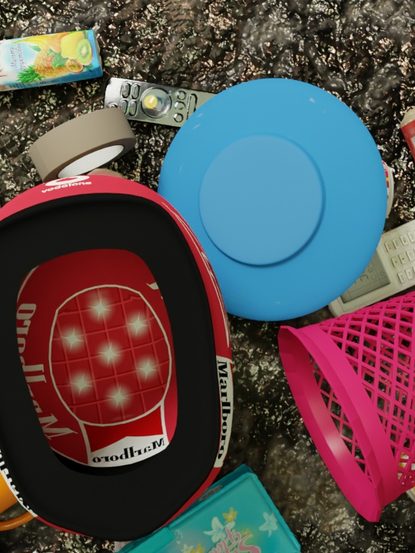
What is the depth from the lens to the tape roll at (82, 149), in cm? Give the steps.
Opposite edges: (34, 165), (129, 124)
True size parallel to the image plane ≈ 9.5 cm
Size in the image = sqrt((129 - 34)^2 + (165 - 124)^2) = 103 px
Focal length ≈ 710 px
Distance from the camera = focal length * true size / size in the image = 710 * 9.5 / 103 = 65.5 cm
